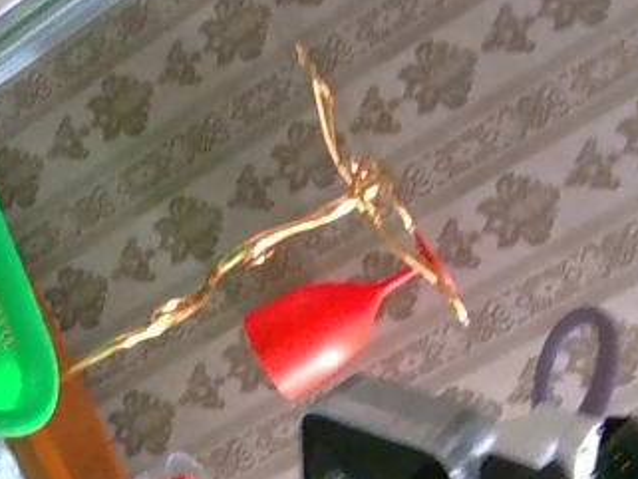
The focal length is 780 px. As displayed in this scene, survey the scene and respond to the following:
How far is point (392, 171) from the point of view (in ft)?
2.362

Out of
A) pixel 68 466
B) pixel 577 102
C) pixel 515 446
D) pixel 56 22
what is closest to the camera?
pixel 515 446

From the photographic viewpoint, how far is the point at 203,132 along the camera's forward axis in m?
0.746

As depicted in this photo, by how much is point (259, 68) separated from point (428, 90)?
6.23 inches

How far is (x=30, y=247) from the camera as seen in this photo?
2.512 ft

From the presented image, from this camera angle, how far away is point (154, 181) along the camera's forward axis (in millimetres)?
751

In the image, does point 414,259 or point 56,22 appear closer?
point 414,259

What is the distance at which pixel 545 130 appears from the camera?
704 mm

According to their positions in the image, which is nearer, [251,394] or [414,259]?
[414,259]

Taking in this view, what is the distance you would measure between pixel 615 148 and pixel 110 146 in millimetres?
464

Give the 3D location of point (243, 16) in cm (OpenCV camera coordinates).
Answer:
(-7.3, -21.0, 74.6)

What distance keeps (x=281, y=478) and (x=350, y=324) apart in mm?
175

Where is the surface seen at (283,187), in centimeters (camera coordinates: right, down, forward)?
(-3.5, -4.8, 73.3)

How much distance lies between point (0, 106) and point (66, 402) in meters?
0.333

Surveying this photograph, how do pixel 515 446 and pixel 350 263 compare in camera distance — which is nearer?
pixel 515 446

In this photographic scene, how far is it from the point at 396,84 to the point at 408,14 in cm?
6.3

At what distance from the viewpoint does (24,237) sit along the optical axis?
2.516 ft

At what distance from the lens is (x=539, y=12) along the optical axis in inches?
27.95

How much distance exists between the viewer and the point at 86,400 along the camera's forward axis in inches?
25.89

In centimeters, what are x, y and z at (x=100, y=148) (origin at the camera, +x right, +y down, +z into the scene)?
(-21.8, -9.1, 76.1)

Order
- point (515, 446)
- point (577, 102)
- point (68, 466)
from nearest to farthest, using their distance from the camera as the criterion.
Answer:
point (515, 446) < point (68, 466) < point (577, 102)

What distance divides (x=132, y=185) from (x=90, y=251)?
3.07 inches

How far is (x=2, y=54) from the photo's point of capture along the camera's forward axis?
2.482 ft
